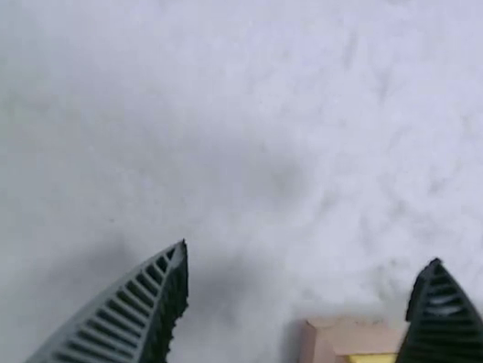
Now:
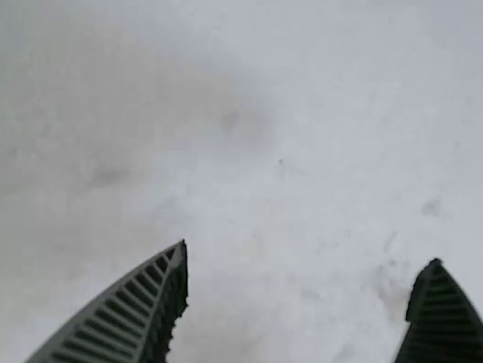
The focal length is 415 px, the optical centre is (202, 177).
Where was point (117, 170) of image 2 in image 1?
out of view
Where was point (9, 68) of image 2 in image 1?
out of view
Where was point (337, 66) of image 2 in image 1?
out of view
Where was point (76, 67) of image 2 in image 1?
out of view
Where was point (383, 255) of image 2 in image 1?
[351, 68]
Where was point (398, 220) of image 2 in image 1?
[358, 16]
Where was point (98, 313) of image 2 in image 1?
on the gripper
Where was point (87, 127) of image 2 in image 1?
out of view
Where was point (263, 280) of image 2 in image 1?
[193, 145]
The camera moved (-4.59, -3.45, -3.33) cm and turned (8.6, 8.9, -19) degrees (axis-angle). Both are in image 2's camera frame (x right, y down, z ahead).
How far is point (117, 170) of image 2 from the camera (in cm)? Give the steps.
Same point in image 1: out of view, so can't triangulate
Estimated depth ≈ 13.8 cm
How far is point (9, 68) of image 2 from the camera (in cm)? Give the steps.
Same point in image 1: out of view, so can't triangulate
Estimated depth ≈ 12.5 cm
